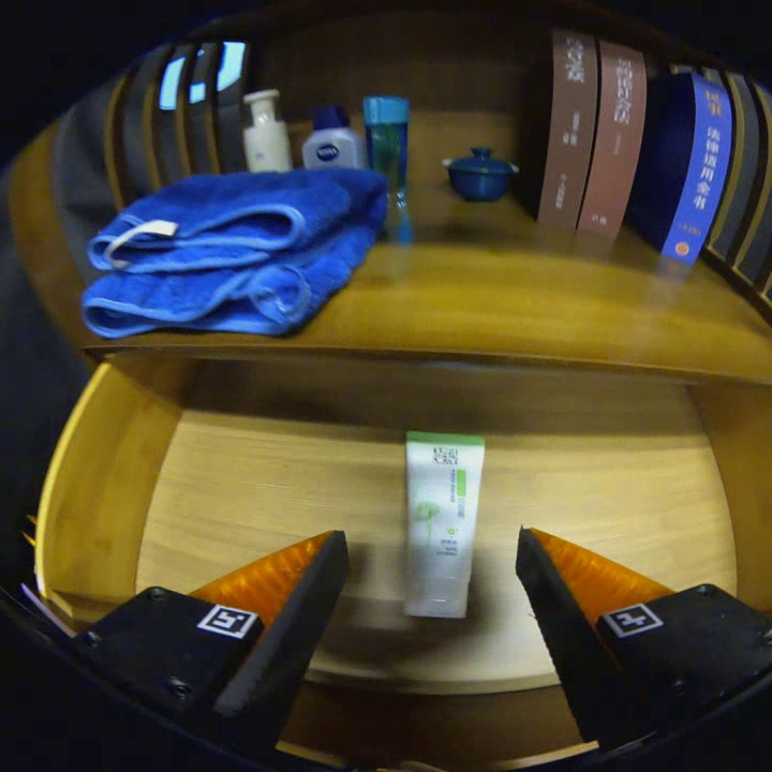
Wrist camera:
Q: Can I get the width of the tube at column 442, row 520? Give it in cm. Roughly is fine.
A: 4 centimeters
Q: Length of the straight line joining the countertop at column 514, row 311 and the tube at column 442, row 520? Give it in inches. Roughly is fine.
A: 6 inches
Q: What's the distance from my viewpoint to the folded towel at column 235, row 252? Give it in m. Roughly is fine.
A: 0.13 meters
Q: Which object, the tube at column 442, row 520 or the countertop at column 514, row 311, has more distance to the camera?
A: The tube
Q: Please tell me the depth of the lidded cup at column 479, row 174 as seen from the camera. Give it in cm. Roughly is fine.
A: 25 centimeters
